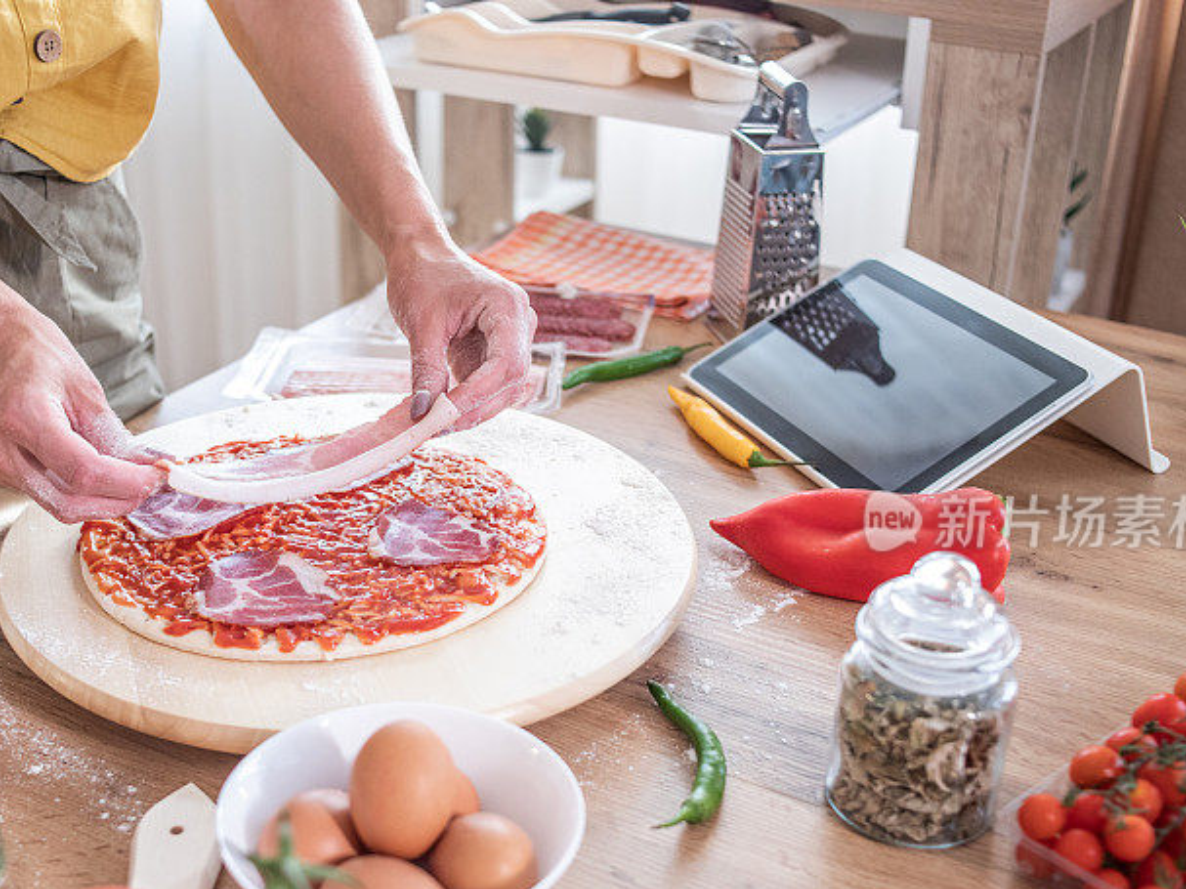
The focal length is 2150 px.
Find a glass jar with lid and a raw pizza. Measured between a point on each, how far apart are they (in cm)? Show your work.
Glass jar with lid: pixel (923, 710), depth ≈ 97.3 cm
Raw pizza: pixel (321, 563), depth ≈ 120.4 cm
Difference across the image ≈ 30.0 cm
Depth difference = 120.4 - 97.3 = 23.1 cm
Straight-line distance = √(difference across the image² + depth difference²) = √(30.0² + 23.1²) = 37.9 cm
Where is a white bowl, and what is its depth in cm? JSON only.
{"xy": [475, 753], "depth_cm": 98.9}
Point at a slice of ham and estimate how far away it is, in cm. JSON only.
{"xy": [315, 462], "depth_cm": 123.0}
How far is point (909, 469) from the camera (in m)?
1.282
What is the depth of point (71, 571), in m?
1.202
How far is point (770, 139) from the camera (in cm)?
144.3
